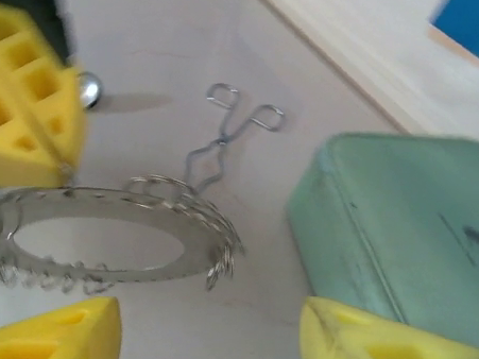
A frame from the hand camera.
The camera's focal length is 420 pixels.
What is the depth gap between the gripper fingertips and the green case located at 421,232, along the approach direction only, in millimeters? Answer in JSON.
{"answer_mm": 212}
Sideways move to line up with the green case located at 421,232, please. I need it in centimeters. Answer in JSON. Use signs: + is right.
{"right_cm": 17.3}
